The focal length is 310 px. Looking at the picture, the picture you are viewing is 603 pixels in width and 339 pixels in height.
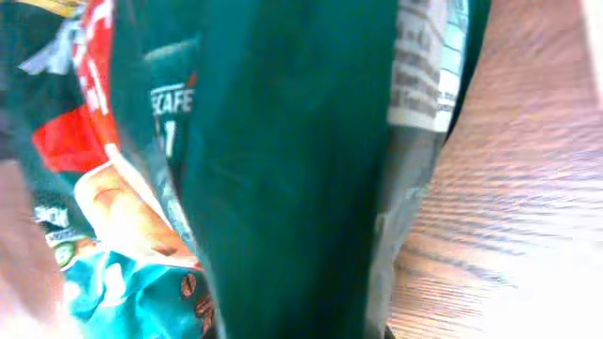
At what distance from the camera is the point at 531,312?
0.374 ft

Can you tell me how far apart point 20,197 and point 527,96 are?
0.47 metres

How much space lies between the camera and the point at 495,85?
105 millimetres

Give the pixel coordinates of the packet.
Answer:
(283,169)

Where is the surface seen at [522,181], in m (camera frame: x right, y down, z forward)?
(0.079, 0.005, 0.107)

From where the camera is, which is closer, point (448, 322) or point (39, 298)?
point (448, 322)

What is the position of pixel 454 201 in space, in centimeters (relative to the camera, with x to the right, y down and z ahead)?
(6.1, 1.3, 11.9)

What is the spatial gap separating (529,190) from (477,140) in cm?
2.4

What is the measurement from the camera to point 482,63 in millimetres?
105

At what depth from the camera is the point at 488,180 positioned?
0.367 ft

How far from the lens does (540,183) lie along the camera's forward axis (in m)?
0.10

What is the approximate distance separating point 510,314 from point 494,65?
9.4 cm

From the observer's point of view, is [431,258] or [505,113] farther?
[431,258]

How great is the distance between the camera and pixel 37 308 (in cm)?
40.1

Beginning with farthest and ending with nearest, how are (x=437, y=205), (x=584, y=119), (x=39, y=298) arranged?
(x=39, y=298)
(x=437, y=205)
(x=584, y=119)

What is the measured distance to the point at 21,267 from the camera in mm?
398

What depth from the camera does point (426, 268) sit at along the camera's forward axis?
130 millimetres

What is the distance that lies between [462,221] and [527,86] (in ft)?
0.17
